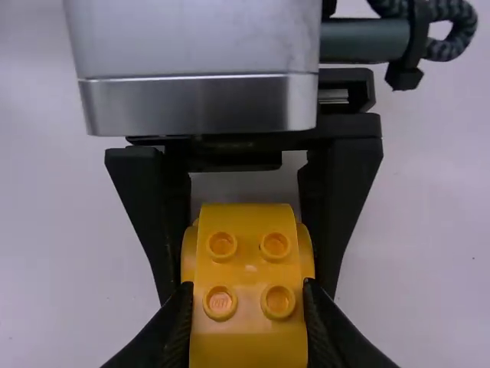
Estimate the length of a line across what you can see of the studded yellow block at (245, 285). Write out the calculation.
True span ≈ 3.2 cm
Opposite edges: (194, 285), (302, 285)
Span in the image = 302 - 194 = 108 px
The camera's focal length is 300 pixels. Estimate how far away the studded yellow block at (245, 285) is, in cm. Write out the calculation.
Distance = focal length * true span / span in the image = 300 * 3.2 / 108 = 8.9 cm
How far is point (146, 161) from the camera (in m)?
0.10
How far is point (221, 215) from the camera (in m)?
0.10
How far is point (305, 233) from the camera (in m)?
0.11
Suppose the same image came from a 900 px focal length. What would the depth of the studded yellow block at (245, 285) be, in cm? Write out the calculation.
Distance = focal length * true span / span in the image = 900 * 3.2 / 108 = 26.7 cm
